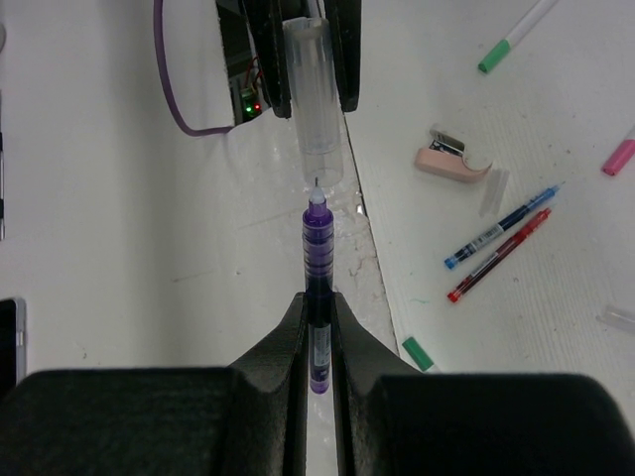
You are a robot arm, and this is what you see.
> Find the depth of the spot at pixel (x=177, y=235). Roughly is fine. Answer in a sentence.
Looking through the camera, the spot at pixel (x=177, y=235) is about 0.45 meters away.
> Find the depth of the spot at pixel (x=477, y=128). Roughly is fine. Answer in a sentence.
Looking through the camera, the spot at pixel (x=477, y=128) is about 0.37 meters away.
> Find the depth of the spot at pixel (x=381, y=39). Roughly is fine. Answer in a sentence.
Looking through the camera, the spot at pixel (x=381, y=39) is about 0.41 meters away.
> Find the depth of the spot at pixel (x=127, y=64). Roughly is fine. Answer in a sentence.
Looking through the camera, the spot at pixel (x=127, y=64) is about 0.52 meters away.
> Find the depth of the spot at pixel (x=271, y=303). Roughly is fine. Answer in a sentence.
Looking through the camera, the spot at pixel (x=271, y=303) is about 0.40 meters away.
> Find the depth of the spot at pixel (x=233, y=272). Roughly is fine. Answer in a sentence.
Looking through the camera, the spot at pixel (x=233, y=272) is about 0.42 meters away.
